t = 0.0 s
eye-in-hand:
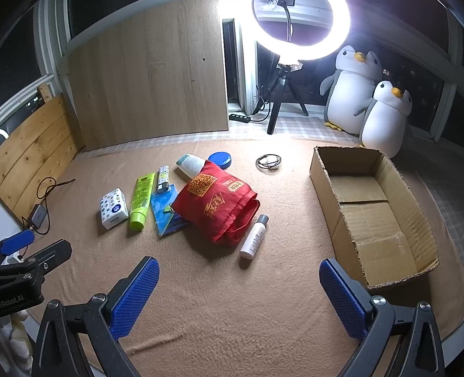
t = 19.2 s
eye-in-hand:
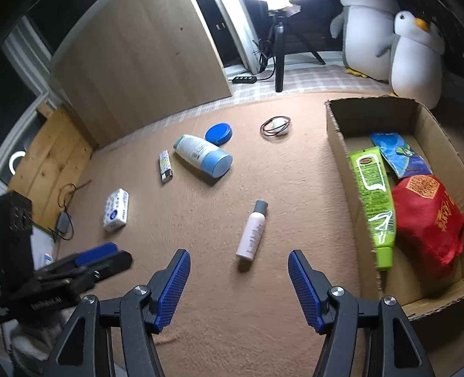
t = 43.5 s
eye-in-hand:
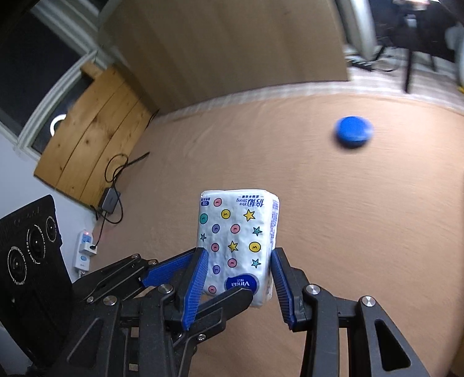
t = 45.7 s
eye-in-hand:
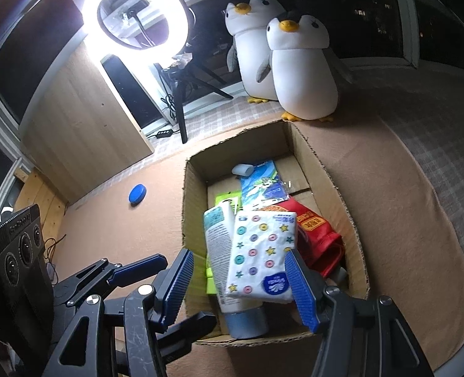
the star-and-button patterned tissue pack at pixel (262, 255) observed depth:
0.139 meters
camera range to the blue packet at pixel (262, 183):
0.255 meters
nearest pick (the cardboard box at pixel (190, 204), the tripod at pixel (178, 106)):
the cardboard box
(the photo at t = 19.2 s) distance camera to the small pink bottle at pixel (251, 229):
0.207 meters
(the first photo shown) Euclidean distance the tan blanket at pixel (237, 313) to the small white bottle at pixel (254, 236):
0.108 meters
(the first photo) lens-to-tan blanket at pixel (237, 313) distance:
0.200 meters
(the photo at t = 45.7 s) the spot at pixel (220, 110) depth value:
0.490 meters
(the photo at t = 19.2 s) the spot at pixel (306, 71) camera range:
0.391 meters
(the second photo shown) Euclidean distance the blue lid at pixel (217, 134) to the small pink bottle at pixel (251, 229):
0.196 meters
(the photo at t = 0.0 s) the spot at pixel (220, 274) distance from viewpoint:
0.242 meters
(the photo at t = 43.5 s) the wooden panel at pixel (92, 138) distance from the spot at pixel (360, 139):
0.657 meters
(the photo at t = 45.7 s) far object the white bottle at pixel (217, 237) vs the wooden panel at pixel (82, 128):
the wooden panel
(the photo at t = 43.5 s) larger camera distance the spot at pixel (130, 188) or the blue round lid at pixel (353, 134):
the spot at pixel (130, 188)
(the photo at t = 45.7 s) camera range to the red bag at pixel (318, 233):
0.172 meters
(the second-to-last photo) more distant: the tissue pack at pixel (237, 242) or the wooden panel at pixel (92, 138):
the wooden panel
